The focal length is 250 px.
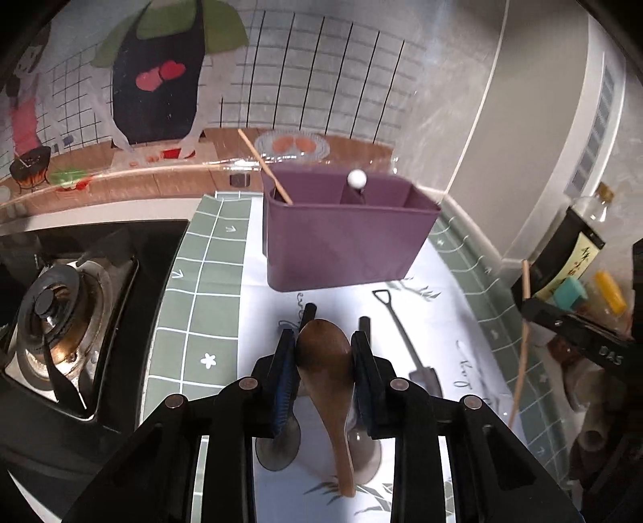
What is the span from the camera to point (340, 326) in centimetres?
24.8

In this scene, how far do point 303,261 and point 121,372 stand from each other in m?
0.21

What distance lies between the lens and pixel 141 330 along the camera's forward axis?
188 millimetres

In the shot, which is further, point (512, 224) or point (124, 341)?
point (512, 224)

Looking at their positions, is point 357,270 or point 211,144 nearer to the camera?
point 357,270

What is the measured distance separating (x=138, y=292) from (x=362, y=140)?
15.04 inches

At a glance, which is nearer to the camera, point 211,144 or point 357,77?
point 357,77

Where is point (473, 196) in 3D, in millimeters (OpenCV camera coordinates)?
(276, -138, 375)

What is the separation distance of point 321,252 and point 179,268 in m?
0.16

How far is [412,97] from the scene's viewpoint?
0.30 m

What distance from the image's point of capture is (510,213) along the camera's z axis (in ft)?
0.96

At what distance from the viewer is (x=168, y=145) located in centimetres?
29.9

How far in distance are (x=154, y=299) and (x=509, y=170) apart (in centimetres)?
51.4

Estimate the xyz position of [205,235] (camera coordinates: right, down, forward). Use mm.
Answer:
(-154, -47, 299)

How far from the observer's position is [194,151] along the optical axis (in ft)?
1.05

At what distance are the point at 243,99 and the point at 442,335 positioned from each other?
1.353ft

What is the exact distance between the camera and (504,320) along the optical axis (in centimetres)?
28.5

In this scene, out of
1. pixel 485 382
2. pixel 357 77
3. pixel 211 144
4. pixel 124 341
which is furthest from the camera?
pixel 211 144

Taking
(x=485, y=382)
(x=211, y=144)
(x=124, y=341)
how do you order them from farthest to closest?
(x=211, y=144) > (x=485, y=382) > (x=124, y=341)

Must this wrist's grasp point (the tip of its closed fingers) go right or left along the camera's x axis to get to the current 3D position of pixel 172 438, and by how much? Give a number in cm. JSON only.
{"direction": "left", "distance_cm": 4.0}

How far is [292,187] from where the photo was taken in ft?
0.84

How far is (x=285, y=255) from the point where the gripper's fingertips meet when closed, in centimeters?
11.4

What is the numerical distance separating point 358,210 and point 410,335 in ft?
0.48

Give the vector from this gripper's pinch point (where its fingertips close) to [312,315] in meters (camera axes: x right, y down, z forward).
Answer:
(-0.010, 0.009, 0.120)

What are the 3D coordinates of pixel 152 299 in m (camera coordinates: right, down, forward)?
(-0.179, 0.029, 0.214)

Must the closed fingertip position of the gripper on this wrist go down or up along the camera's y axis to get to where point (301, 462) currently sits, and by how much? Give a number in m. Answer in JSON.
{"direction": "down", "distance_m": 0.111}

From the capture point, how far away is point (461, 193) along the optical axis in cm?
40.5
